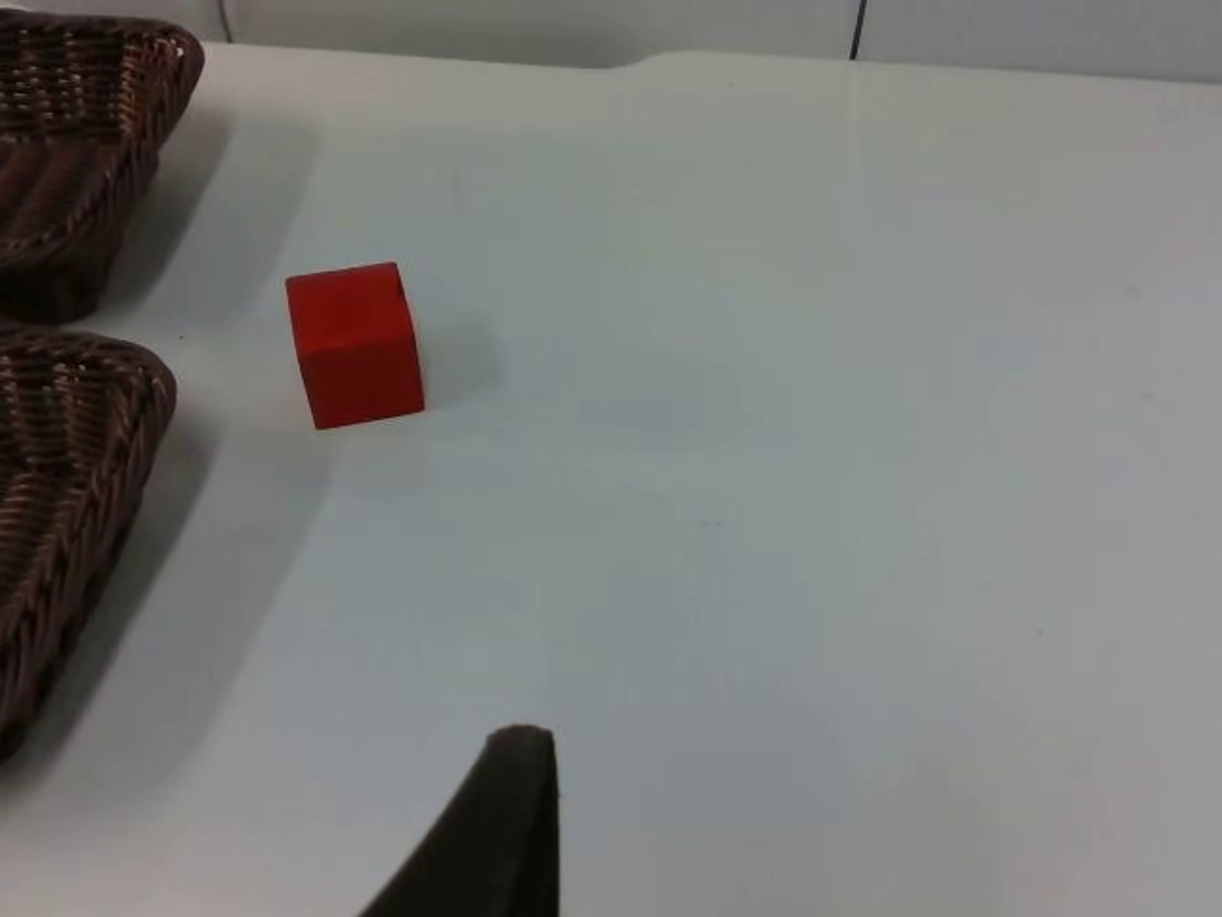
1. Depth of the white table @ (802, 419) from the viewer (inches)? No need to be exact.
21 inches
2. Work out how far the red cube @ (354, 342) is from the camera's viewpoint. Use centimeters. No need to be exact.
49 centimeters
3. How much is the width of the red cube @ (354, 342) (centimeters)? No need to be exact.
5 centimeters
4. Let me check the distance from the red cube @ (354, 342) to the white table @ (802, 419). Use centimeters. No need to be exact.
20 centimeters
